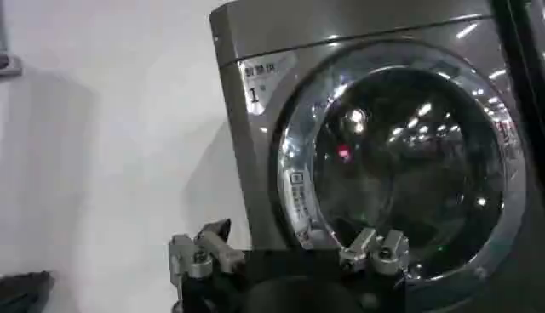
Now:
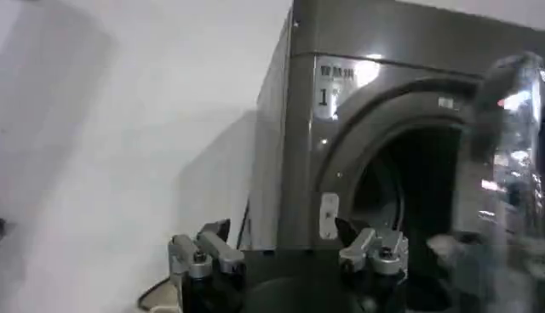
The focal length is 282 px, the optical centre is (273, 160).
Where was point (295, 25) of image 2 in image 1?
[216, 39]
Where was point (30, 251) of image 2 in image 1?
[76, 293]
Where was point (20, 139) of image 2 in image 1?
[40, 200]
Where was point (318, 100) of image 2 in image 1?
[250, 100]
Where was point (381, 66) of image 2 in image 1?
[298, 51]
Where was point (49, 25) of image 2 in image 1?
[34, 95]
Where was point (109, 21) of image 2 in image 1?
[82, 74]
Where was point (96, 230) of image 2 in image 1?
[125, 260]
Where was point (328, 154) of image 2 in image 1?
[272, 139]
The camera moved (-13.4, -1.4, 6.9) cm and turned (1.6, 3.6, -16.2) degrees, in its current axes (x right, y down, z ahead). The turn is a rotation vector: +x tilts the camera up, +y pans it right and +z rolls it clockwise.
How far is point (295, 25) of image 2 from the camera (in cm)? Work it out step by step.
Same point in image 1: (216, 39)
Lens distortion: small
Without the rotation = (216, 39) rotated by (-1.6, -3.6, 16.2) degrees = (233, 33)
Parallax in x = 233 - 295 = -62 px
Pixels from centre = 233 - 273 = -40 px
Depth = (focal length * move right - pixels from centre * move ahead) / parallax = (282 * (-13.4) - (-40) * 6.9) / (-62) = (-3778.8 - (-276)) / (-62) = -3502.8 / (-62) = 56.5 cm
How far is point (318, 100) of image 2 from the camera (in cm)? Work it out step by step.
Same point in image 1: (250, 100)
Lens distortion: small
Without the rotation = (250, 100) rotated by (-1.6, -3.6, 16.2) degrees = (249, 101)
Parallax in x = 249 - 318 = -69 px
Pixels from centre = 249 - 273 = -24 px
Depth = (focal length * move right - pixels from centre * move ahead) / parallax = (282 * (-13.4) - (-24) * 6.9) / (-69) = (-3778.8 - (-165.6)) / (-69) = -3613.2 / (-69) = 52.4 cm
